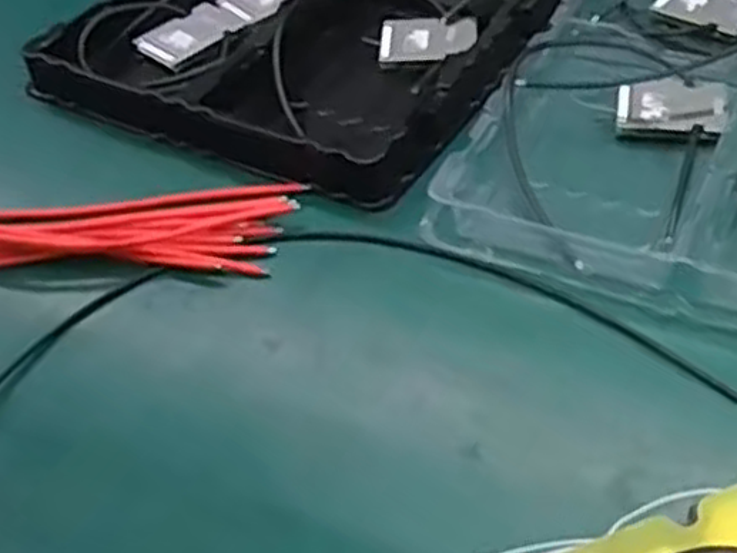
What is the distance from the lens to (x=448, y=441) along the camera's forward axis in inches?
20.44

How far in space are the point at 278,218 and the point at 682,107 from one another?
0.989ft

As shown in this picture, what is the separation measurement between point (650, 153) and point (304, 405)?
11.87 inches

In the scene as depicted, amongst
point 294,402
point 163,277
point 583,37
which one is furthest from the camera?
point 583,37

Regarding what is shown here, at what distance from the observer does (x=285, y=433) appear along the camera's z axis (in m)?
0.542

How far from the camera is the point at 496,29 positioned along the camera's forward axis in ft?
2.406

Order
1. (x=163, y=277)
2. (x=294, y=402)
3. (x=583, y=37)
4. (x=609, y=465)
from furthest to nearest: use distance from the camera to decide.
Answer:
(x=583, y=37)
(x=163, y=277)
(x=294, y=402)
(x=609, y=465)

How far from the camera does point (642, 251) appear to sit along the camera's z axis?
23.25 inches

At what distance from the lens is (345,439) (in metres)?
0.533

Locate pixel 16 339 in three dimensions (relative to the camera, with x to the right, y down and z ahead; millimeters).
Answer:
(-209, 37, 602)

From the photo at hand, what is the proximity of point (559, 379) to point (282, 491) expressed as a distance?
163 mm

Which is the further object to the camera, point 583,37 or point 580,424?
point 583,37

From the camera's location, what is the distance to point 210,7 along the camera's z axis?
844 mm

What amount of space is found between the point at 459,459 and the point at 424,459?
19mm

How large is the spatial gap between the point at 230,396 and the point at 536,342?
17.9 cm

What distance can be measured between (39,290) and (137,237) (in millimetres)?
68

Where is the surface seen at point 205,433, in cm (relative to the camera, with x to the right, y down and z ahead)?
(-8.8, 8.6, 54.4)

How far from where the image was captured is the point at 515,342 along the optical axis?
55.8 centimetres

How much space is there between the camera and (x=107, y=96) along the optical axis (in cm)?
78.3

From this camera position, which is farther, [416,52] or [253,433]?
[416,52]

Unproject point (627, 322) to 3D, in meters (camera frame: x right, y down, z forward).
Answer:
(0.155, 0.028, 0.561)

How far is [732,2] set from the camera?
75.9 cm
